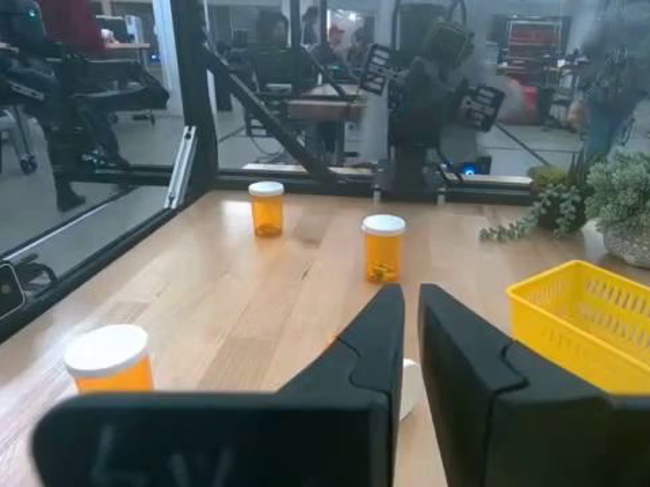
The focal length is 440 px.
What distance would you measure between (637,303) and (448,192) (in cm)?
40.4

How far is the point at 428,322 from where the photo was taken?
9.1 centimetres

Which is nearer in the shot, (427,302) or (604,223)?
(427,302)

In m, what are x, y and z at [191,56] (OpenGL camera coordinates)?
(-0.204, 0.290, -0.697)

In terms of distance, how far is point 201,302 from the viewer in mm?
444

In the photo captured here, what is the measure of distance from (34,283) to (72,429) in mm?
502

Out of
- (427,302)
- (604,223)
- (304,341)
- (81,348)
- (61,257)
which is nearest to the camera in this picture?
(427,302)

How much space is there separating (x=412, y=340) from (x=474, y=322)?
0.31 meters

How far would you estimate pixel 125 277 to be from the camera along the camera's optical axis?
0.49m

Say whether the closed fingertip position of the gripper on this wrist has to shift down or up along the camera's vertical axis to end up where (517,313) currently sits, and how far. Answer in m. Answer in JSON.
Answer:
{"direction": "down", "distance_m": 0.038}

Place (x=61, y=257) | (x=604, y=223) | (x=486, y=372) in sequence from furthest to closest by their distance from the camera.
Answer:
(x=61, y=257)
(x=604, y=223)
(x=486, y=372)

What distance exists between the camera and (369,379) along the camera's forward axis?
62 mm

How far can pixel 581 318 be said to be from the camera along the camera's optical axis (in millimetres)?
387

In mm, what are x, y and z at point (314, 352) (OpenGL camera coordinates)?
(-7, -91, -367)

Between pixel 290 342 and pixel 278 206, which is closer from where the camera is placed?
pixel 290 342

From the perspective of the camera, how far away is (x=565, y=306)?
0.39 meters

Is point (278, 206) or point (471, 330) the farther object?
point (278, 206)

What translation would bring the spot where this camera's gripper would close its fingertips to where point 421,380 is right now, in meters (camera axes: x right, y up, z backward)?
(0.047, -0.077, -0.191)

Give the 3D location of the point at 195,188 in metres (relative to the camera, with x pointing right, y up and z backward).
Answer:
(-0.214, 0.092, -0.758)

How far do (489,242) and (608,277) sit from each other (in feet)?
0.68

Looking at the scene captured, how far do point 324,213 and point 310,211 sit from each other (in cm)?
2.2

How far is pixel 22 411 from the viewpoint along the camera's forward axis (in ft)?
1.04

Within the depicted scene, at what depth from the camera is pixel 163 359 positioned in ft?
1.20

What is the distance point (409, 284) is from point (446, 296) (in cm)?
38.4

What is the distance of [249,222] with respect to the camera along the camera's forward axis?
643mm

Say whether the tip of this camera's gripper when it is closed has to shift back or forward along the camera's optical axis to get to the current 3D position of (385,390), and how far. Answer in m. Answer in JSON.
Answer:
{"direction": "back", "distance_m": 0.048}

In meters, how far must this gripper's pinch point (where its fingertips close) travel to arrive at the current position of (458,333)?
0.03
